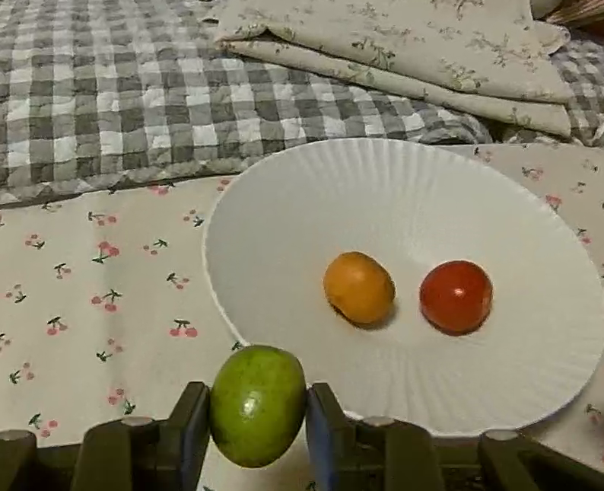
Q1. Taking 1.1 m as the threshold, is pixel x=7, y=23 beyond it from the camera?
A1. No.

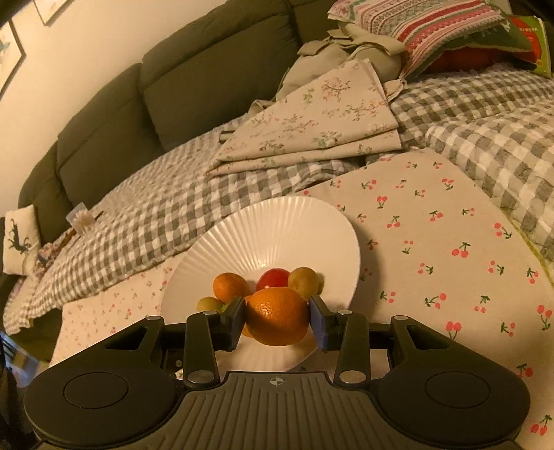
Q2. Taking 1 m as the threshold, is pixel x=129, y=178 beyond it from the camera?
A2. No.

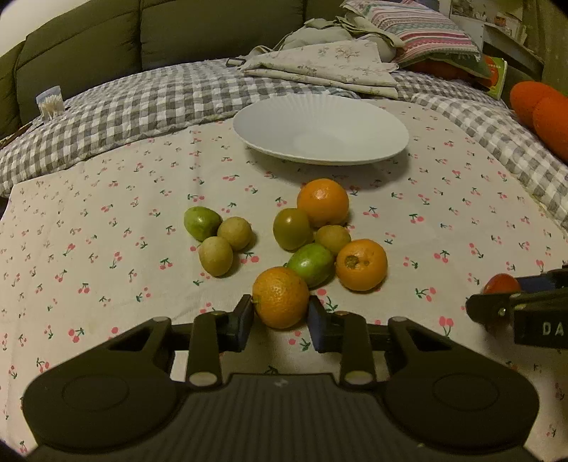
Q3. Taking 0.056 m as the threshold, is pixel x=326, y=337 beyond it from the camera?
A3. Yes.

